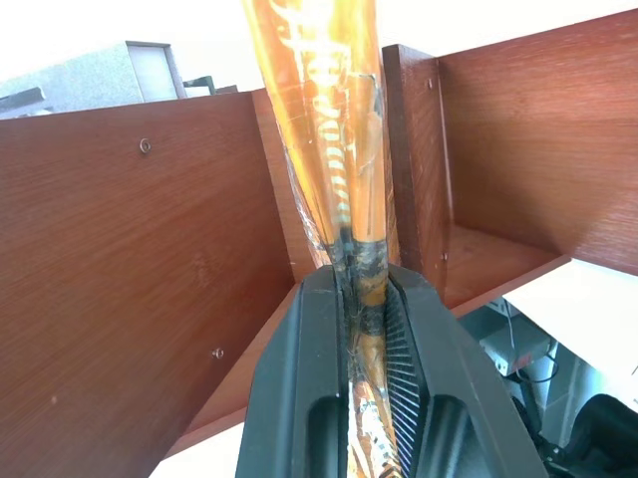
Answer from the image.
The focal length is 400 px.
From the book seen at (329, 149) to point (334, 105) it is 0.8 centimeters.
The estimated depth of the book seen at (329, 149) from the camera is 7.4 centimeters.
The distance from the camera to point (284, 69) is 7.3 centimeters.
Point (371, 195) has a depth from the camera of 7.8 centimeters.
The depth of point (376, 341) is 8.8 centimeters.
